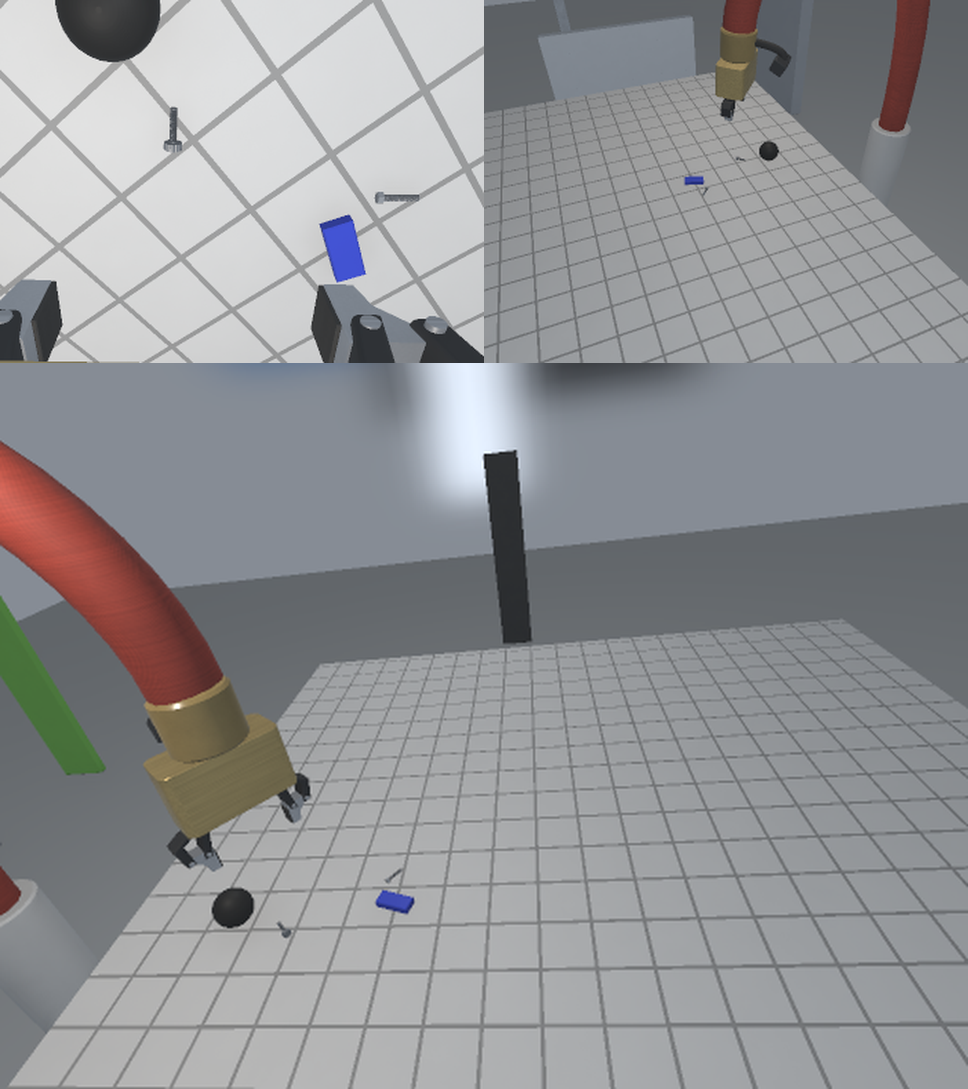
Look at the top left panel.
Along where the gripper points, the separation between its tips and the block at (343, 247) is 12.4 cm.
The approach-axis offset between the TCP and the ball at (108, 3) is 8.7 cm.
Compared with the jaws, the ball at (108, 3) is off to the left.
